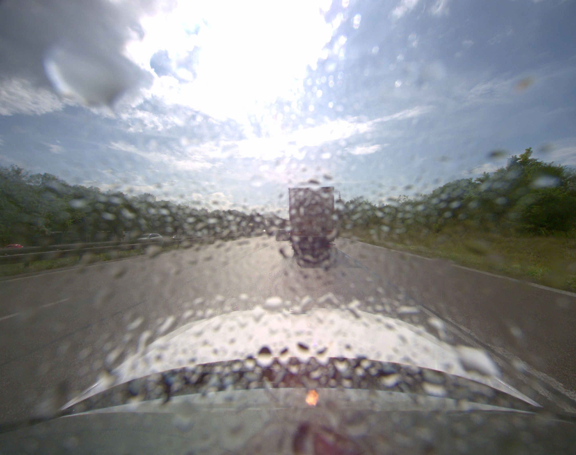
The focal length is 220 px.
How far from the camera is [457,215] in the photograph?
70.3 feet

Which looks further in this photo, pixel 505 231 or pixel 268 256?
pixel 505 231

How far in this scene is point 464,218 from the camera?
20.3 meters

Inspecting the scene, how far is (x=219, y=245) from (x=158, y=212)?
169 ft

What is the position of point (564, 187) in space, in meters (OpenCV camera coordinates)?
(17.14, -2.38, 13.56)

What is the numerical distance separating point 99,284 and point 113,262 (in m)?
5.59

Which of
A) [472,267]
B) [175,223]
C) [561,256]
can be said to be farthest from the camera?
[175,223]

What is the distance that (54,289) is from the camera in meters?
5.62

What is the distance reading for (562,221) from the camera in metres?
11.9

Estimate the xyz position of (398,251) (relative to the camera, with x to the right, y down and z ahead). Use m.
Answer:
(6.39, 1.52, 12.97)

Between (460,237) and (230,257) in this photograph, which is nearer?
(230,257)

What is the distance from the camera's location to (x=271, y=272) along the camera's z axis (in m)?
7.57

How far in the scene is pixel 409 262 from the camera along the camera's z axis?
8.87 meters

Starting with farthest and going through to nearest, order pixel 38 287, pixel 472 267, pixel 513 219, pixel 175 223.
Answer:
pixel 175 223 > pixel 513 219 > pixel 472 267 > pixel 38 287

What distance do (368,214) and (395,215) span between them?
52.6 ft

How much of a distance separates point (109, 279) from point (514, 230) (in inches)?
844

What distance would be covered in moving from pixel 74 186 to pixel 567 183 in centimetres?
9837

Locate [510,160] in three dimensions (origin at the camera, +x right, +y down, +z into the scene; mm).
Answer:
(17987, -5298, 17735)

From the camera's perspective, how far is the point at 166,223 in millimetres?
67646

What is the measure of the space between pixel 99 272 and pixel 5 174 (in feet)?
129

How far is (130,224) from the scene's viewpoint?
158 ft

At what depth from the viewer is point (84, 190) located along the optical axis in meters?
65.2

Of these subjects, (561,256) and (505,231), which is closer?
(561,256)
